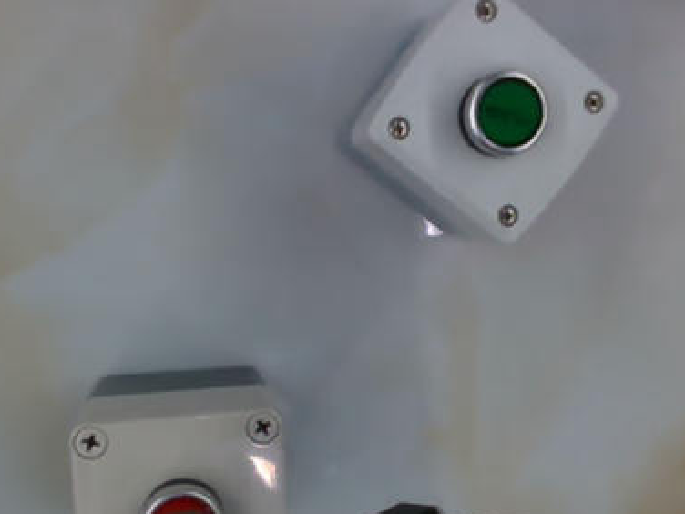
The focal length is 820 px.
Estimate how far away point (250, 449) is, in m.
0.297
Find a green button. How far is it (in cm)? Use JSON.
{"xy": [509, 113], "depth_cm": 29.3}
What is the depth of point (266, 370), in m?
0.380
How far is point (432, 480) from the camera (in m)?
0.398
